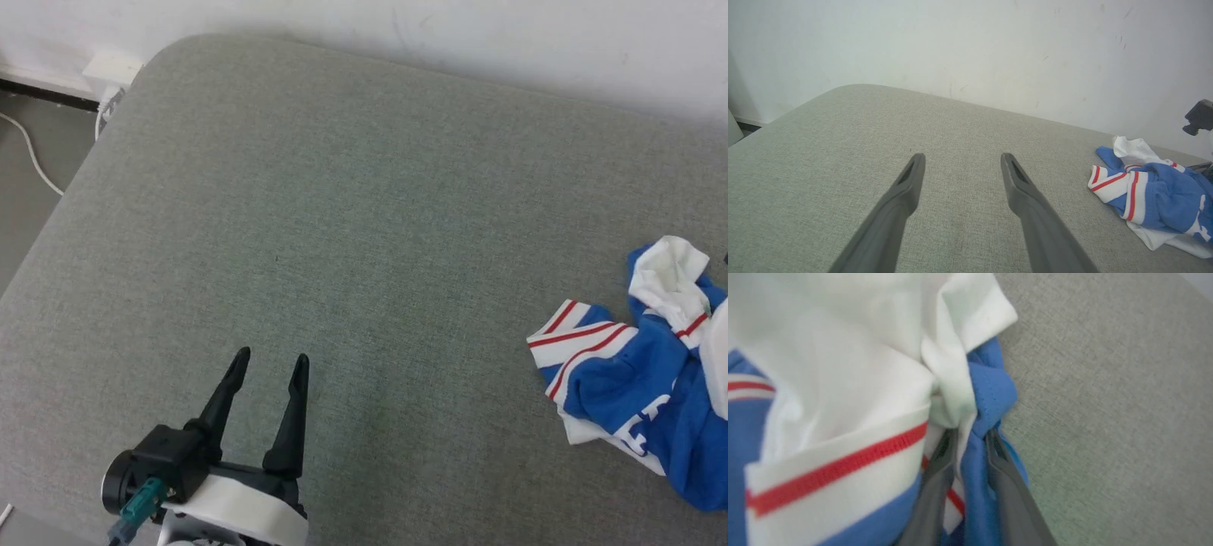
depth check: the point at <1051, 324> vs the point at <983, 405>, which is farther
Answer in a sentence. Between the point at <1051, 324> and the point at <983, 405>, the one lying at greater depth is the point at <1051, 324>.
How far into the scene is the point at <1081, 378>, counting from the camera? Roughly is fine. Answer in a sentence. The distance between the lens and the point at <1081, 378> is 111 millimeters.
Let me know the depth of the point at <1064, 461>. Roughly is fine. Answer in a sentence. The camera sees the point at <1064, 461> at a depth of 104 millimeters.
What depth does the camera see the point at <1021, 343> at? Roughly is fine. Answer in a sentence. The point at <1021, 343> lies at roughly 107 millimeters from the camera.
